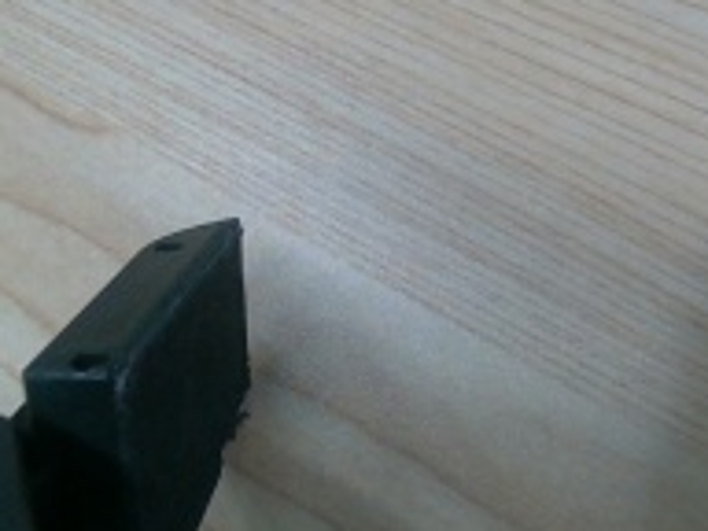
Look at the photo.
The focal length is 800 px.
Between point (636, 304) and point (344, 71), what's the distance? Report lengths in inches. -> My estimate is 2.3 in.
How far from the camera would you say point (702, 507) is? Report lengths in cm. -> I'd estimate 9.5 cm.
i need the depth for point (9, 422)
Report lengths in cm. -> Its depth is about 6.8 cm.
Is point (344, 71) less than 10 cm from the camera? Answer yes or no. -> no
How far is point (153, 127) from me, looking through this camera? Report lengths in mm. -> Its depth is about 129 mm.
